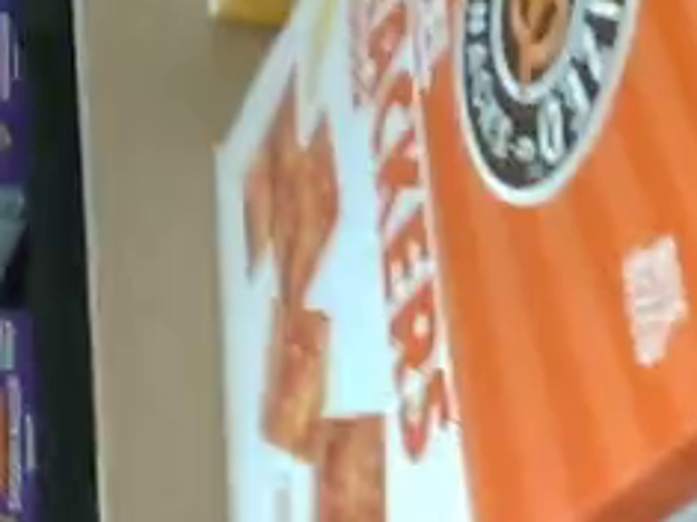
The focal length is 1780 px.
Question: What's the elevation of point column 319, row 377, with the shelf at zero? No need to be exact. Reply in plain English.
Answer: It's 7cm up.

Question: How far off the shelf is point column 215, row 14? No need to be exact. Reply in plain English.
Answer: It's 0cm up.

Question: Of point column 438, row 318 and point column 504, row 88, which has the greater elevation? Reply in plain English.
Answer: It's point column 504, row 88.

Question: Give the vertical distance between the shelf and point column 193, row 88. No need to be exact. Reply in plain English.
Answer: Its height is 0cm.

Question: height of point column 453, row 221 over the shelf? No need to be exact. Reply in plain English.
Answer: It's 14cm up.

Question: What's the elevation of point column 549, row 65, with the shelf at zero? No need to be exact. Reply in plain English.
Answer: It's 17cm up.

